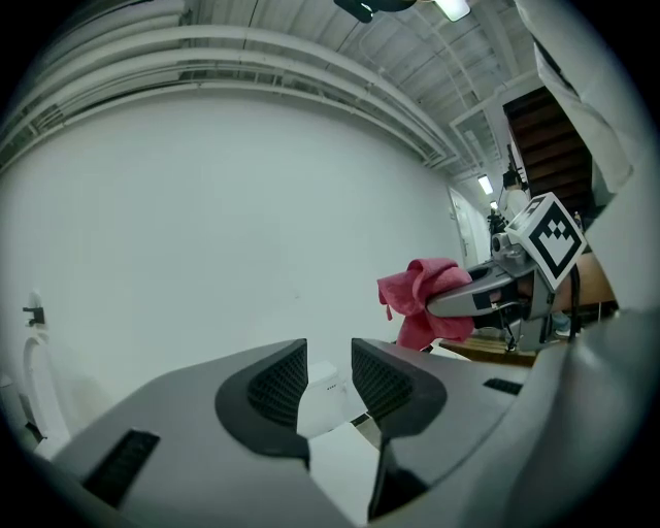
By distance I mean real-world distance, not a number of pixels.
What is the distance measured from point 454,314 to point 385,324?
3.336 ft

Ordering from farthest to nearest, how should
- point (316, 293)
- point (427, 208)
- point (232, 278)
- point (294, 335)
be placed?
point (427, 208)
point (316, 293)
point (294, 335)
point (232, 278)

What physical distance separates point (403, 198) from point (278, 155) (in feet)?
3.945

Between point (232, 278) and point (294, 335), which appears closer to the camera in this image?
point (232, 278)

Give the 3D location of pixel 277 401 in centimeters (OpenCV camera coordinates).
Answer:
(-2.7, 7.1, 6.2)

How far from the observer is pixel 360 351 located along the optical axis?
0.301 ft

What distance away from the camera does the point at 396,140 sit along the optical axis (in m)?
1.577

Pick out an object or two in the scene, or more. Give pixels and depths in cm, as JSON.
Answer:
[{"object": "white wall", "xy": [206, 206], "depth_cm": 63.3}]

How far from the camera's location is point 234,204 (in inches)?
27.61

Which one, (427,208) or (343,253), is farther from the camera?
(427,208)

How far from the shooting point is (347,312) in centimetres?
91.9

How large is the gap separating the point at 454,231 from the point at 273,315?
267.1 centimetres

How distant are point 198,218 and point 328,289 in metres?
0.779

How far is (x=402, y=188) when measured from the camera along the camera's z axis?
56.72 inches

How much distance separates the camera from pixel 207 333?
1.865ft

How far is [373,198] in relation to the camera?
1186mm

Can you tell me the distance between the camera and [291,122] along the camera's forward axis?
0.924 metres

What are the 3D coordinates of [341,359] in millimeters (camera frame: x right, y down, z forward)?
(70, 584, 858)
